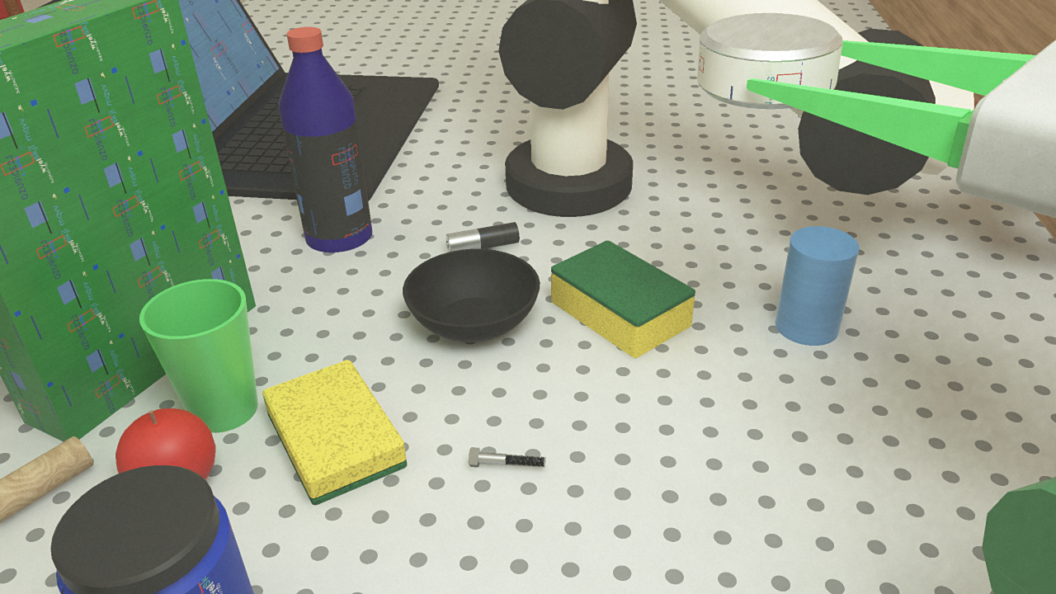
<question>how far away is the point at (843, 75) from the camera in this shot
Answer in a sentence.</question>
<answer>It's roughly 68.6 centimeters from the lens.</answer>
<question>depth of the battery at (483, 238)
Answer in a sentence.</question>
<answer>The battery at (483, 238) sits about 83.1 centimeters away.</answer>
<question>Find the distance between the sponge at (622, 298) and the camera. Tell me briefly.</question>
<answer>Estimated at 70.5 centimeters.</answer>
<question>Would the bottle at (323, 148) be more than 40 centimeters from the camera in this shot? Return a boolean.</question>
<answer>true</answer>
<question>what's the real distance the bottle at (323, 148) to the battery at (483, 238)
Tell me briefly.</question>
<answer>Somewhere around 17.1 centimeters.</answer>
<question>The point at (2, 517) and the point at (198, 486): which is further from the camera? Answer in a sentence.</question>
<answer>The point at (2, 517) is deeper.</answer>
